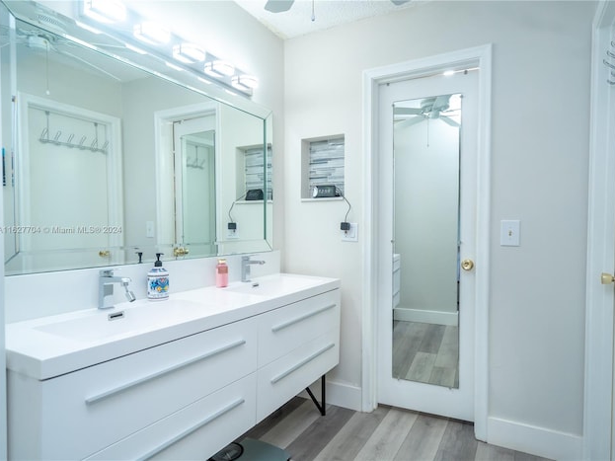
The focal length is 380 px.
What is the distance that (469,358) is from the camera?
2.19m

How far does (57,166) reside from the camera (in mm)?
1392

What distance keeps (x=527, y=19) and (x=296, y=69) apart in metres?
1.37

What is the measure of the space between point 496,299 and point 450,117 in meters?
1.06

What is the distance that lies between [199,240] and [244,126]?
0.76 metres

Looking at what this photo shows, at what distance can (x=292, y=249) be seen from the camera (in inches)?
104

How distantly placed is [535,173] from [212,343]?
175cm

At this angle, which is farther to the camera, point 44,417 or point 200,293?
point 200,293

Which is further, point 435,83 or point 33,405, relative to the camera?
point 435,83

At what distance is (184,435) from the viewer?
1259 mm

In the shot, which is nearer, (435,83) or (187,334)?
(187,334)

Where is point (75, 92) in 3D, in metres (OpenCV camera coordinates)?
(-0.87, -0.52, 1.44)

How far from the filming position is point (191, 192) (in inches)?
76.9

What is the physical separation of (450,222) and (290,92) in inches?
54.3

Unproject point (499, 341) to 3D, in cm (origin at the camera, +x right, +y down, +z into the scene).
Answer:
(103, 59, 203)

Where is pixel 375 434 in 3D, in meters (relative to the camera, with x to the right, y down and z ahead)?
(0.38, 1.14, 2.11)

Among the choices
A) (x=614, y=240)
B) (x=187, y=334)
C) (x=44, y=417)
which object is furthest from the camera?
(x=614, y=240)

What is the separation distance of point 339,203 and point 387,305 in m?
0.72

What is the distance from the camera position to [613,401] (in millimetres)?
1696

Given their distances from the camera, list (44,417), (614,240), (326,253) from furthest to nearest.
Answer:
1. (326,253)
2. (614,240)
3. (44,417)

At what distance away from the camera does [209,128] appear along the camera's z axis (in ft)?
6.73

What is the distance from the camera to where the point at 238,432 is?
1.50m

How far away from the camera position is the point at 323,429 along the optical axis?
7.14ft
